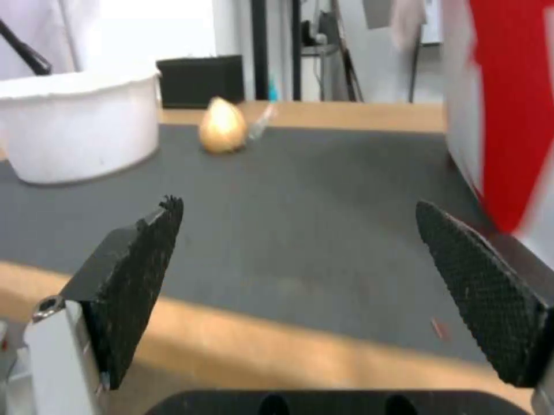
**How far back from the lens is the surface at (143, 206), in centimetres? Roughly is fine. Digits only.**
34

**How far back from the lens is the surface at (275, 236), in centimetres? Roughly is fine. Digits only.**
28

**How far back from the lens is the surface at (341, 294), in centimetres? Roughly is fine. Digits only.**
22

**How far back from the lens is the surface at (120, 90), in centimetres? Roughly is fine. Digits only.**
36

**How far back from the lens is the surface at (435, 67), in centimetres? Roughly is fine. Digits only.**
257

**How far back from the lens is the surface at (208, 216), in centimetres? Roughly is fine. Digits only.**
31

